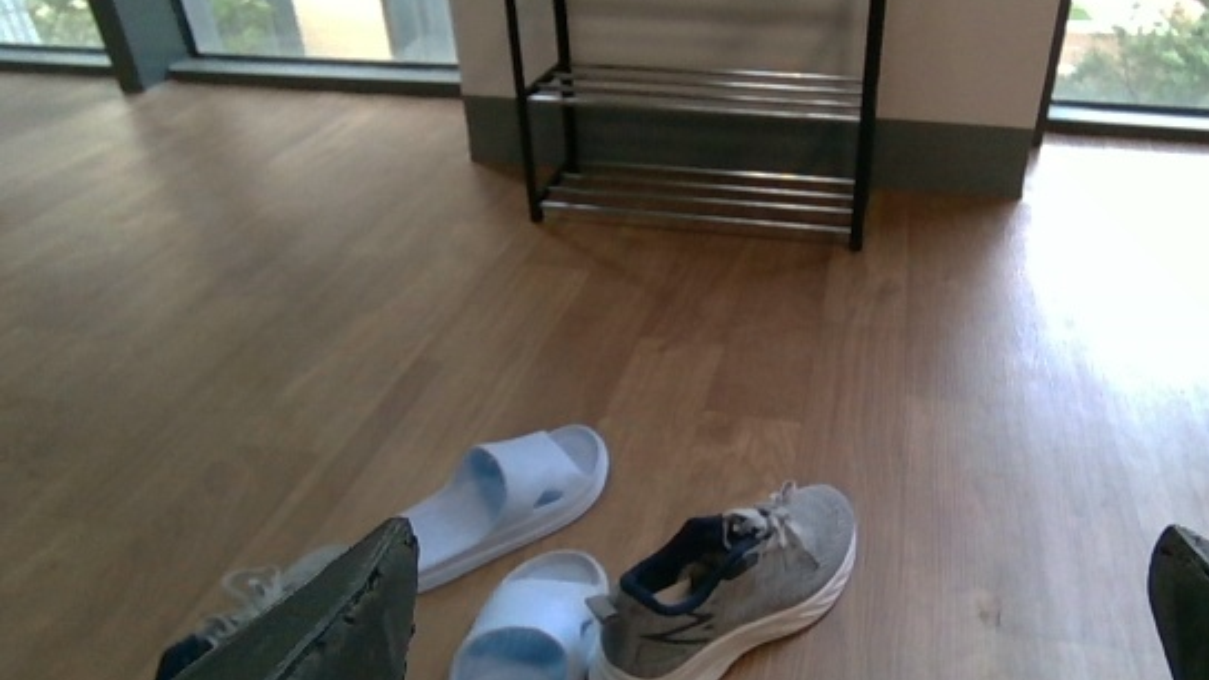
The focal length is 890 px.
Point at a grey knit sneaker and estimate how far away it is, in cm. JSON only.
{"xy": [747, 574], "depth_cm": 67.2}
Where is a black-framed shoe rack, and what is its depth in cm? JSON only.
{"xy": [807, 205], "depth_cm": 141.3}
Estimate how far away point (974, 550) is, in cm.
76.7
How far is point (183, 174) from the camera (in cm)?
146.7
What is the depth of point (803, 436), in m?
0.901
